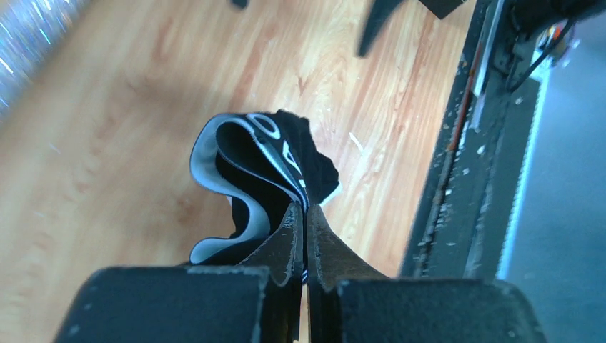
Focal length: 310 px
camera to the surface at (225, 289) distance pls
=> 0.033 meters
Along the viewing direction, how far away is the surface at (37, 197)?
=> 0.293 meters
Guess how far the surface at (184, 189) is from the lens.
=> 0.332 meters
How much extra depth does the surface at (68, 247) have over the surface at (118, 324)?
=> 0.267 meters
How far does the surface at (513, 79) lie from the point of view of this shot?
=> 0.471 meters
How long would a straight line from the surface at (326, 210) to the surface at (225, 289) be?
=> 0.345 meters
